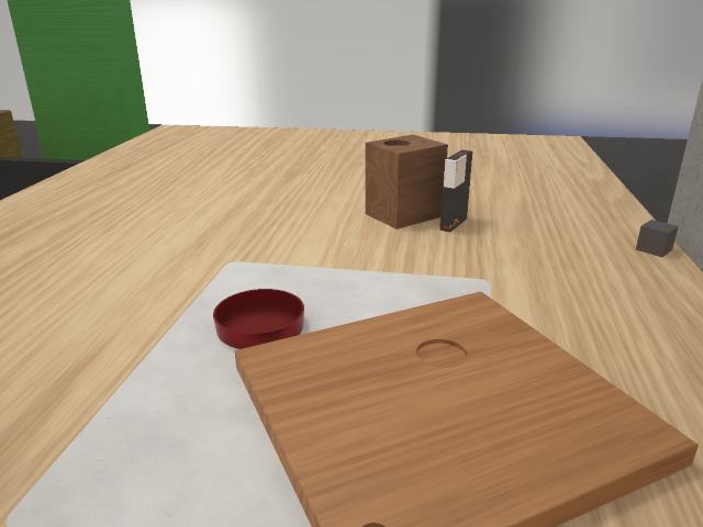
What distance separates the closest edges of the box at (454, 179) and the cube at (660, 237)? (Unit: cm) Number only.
16.1

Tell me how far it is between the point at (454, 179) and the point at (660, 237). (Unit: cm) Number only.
18.8

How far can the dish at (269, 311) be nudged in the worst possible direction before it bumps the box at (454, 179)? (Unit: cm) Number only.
20.5

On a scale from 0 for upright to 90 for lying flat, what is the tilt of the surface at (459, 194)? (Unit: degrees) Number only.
0

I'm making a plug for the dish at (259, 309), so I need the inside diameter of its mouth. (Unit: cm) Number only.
6.0

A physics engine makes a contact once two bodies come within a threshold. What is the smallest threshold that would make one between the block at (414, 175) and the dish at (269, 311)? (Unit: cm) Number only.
18.4

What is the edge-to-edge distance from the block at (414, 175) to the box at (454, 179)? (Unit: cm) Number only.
1.3

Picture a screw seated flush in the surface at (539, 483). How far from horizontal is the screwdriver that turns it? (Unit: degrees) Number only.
90

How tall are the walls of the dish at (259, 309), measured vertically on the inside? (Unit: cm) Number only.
1.0

